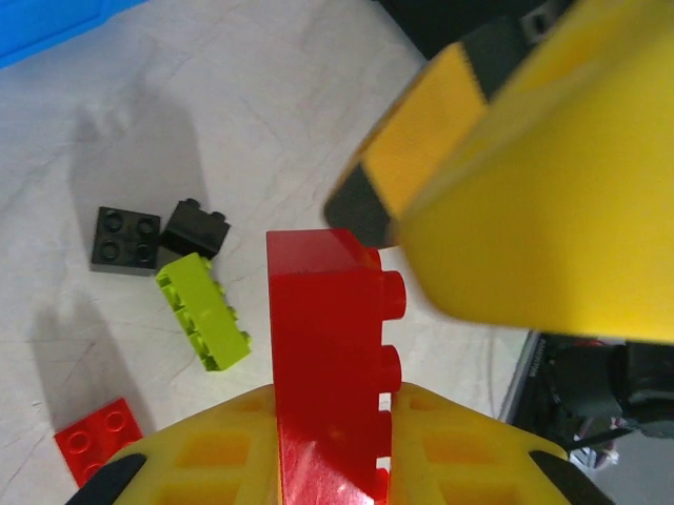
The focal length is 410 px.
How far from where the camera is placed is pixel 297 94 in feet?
1.076

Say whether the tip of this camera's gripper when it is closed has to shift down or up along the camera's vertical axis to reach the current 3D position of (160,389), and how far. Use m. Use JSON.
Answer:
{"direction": "down", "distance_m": 0.040}

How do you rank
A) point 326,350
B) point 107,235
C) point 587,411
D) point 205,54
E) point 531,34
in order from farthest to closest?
point 587,411 → point 205,54 → point 107,235 → point 531,34 → point 326,350

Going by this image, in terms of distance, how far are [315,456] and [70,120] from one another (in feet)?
0.805

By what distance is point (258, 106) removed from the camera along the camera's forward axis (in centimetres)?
30.6

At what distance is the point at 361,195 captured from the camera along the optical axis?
11.3cm

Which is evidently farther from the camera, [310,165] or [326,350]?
[310,165]

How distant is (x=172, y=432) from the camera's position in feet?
0.228

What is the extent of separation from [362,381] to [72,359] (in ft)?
0.640

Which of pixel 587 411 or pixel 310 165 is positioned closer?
pixel 310 165

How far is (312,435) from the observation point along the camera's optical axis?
0.251ft

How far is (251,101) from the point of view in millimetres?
304

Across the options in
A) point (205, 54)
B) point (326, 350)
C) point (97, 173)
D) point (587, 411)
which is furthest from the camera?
point (587, 411)

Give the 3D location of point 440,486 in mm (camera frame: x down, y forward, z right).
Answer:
(32, 55, 15)

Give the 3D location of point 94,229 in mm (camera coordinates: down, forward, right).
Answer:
(-13, 229, -132)

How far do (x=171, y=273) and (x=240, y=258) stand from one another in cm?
6.1

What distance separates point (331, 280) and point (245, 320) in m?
0.203

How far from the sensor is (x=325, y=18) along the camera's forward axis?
0.366 metres

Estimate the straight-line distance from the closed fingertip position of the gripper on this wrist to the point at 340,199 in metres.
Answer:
0.053

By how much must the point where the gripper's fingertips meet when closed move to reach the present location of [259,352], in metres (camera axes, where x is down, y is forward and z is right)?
(0.027, 0.168, -0.046)

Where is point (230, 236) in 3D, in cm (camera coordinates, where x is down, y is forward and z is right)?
(-1.2, 27.0, -6.6)

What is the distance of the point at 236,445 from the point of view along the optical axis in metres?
0.069

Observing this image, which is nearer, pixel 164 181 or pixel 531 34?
pixel 531 34

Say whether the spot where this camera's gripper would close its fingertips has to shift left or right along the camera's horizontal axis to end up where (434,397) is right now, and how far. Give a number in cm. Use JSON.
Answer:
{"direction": "right", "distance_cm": 2.0}

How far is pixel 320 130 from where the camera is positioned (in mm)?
331

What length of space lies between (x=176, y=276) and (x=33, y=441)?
0.100 metres

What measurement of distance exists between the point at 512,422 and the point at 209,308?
0.929ft
